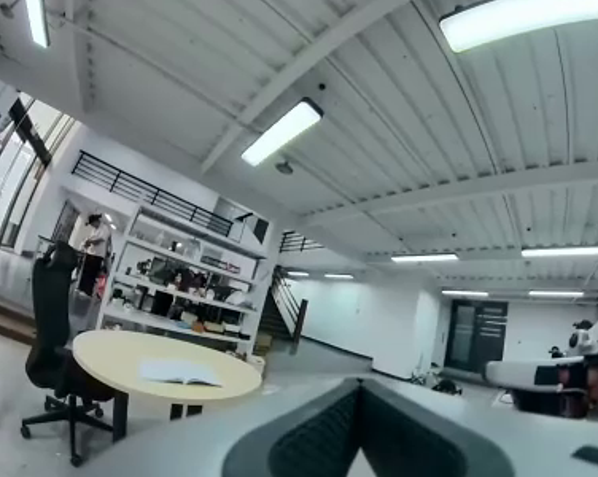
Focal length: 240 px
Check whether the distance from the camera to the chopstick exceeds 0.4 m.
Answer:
no chopstick in view
